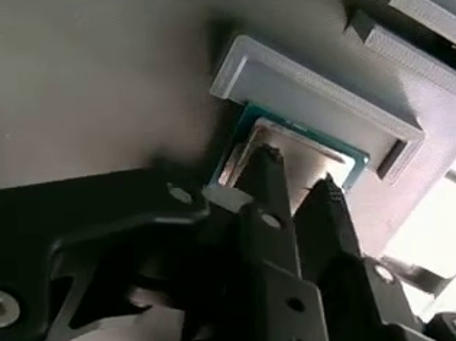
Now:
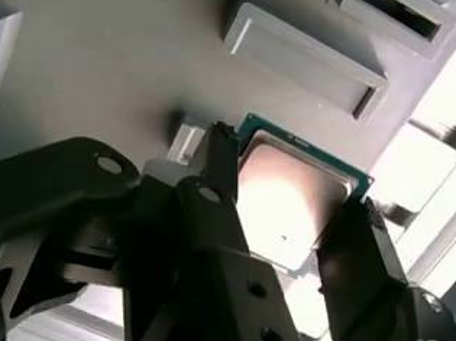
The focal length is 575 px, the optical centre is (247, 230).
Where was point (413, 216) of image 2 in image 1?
[445, 282]
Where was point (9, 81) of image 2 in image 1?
out of view
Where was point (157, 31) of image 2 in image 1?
[128, 67]
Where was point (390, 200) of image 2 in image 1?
[416, 264]
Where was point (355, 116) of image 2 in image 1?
[380, 174]
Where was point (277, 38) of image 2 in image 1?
[280, 79]
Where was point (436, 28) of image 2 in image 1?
out of view
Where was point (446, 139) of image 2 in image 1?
out of view
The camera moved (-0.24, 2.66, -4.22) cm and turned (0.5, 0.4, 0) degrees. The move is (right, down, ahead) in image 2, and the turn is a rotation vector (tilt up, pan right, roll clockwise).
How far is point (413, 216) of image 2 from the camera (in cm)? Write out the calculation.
Same point in image 1: (445, 282)
Lens distortion: small
Corrected for the turn = (445, 282) rotated by (-0.5, -0.4, 0) degrees = (441, 287)
Parallax in y = 287 - 216 = 71 px
Pixels from centre = 287 - 230 = 57 px
Depth = (focal length × move down - pixels from centre × move ahead) / parallax = (575 × 2.66 - 57 × (-4.22)) / 71 = (1529.5 - (-240.54)) / 71 = 1770.04 / 71 = 24.9 cm
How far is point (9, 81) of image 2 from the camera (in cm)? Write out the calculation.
Same point in image 1: out of view, so can't triangulate
Depth ≈ 21.2 cm
